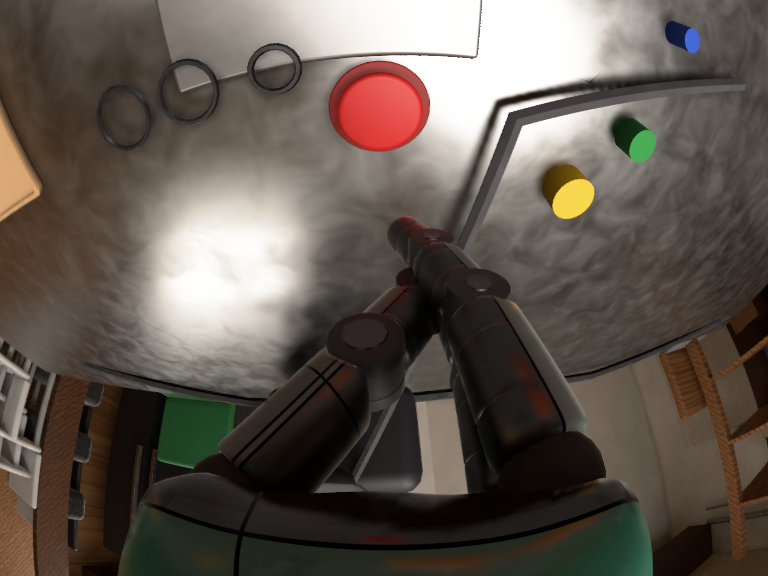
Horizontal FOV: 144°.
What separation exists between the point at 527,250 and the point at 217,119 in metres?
0.344

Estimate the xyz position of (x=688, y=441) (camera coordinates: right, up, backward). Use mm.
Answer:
(3490, -1759, -1910)

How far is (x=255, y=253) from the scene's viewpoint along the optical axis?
1.022 ft

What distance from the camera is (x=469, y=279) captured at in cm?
7.8

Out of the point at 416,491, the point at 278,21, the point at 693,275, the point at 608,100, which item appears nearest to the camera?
the point at 278,21

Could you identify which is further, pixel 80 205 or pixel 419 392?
pixel 419 392

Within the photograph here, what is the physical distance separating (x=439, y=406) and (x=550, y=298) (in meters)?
3.041

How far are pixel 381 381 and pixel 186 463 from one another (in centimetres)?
207.6

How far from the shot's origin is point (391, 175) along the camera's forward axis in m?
0.249

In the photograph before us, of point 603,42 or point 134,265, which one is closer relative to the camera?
point 603,42

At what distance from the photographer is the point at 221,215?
26.6 cm

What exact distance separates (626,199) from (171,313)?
2.103ft

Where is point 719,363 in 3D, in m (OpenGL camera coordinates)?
(3.434, -0.773, -1.679)

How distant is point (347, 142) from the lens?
0.728 feet

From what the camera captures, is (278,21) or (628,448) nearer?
(278,21)

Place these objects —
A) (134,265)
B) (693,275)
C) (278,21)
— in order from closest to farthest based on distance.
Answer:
(278,21) < (134,265) < (693,275)

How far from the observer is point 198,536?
2.3 centimetres

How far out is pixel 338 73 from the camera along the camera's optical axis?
0.176 meters

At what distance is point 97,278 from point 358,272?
0.401m

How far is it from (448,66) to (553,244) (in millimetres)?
242

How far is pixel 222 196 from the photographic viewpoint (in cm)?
24.9

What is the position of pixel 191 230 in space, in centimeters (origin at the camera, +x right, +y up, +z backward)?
(-20.4, 6.1, -27.5)

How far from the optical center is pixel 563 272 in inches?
14.54
